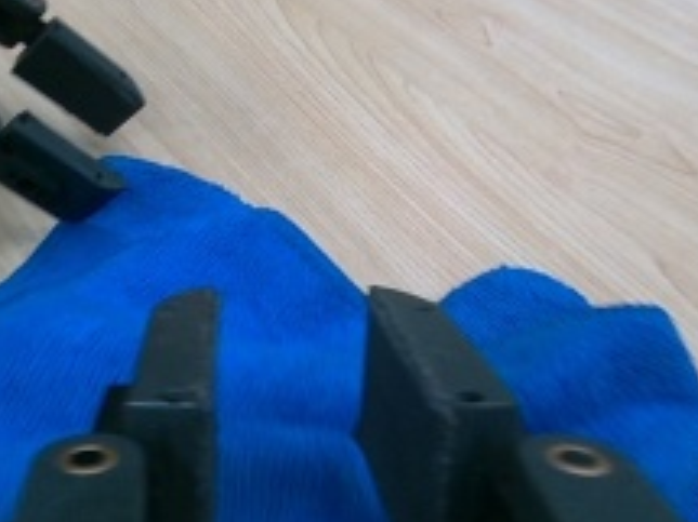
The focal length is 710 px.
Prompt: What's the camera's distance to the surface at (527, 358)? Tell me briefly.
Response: Maybe 18.9 cm.

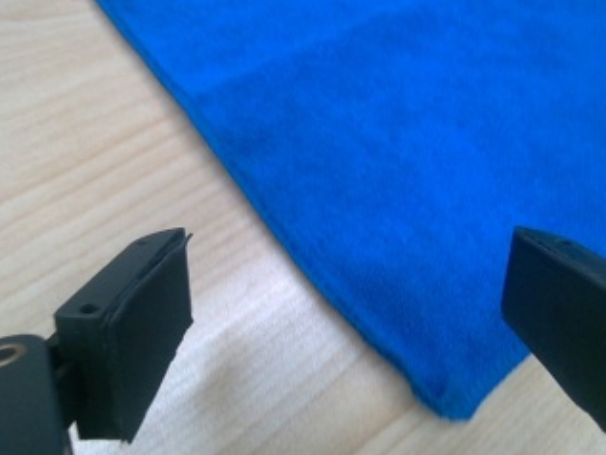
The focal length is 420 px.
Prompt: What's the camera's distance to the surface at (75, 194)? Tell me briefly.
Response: Maybe 15.5 cm.

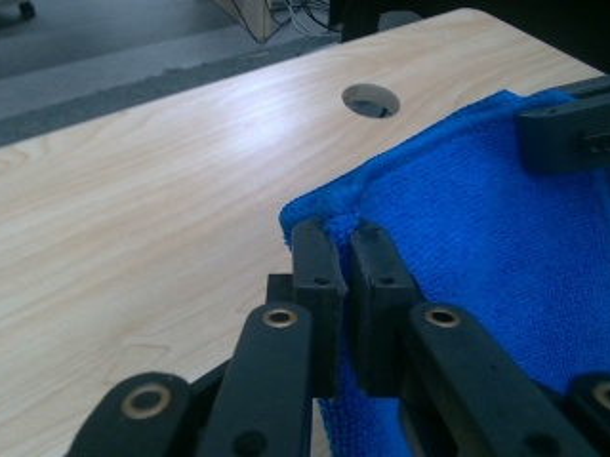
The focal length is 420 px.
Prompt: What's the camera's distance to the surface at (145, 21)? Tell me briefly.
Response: Maybe 152.2 cm.

